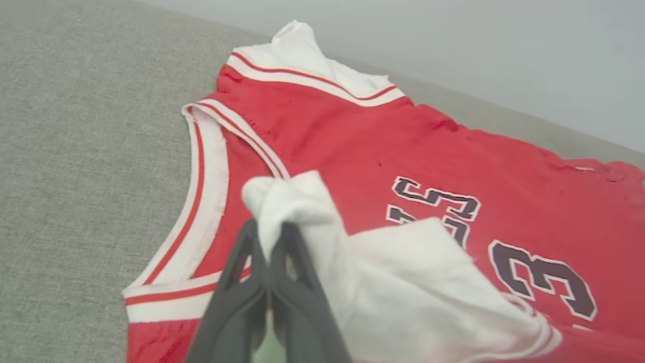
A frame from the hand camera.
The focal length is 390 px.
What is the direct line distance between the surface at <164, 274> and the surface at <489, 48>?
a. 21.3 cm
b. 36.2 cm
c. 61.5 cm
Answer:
c. 61.5 cm
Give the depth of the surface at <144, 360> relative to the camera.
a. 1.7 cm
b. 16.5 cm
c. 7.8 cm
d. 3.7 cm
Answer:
b. 16.5 cm
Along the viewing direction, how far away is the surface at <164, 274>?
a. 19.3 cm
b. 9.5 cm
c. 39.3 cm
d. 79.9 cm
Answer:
a. 19.3 cm
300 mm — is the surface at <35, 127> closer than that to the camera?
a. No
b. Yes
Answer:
b. Yes
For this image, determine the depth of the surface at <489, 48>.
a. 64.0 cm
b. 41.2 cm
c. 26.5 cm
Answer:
a. 64.0 cm
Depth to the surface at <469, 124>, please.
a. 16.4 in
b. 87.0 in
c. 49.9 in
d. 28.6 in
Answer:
a. 16.4 in
